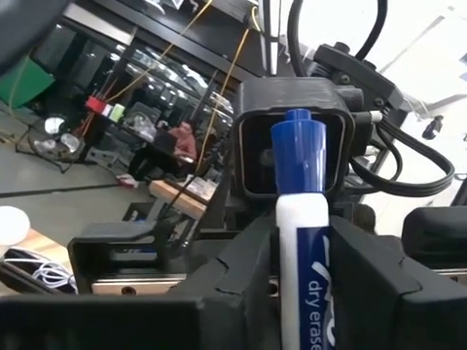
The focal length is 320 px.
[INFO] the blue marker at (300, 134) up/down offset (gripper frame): 0.034 m up
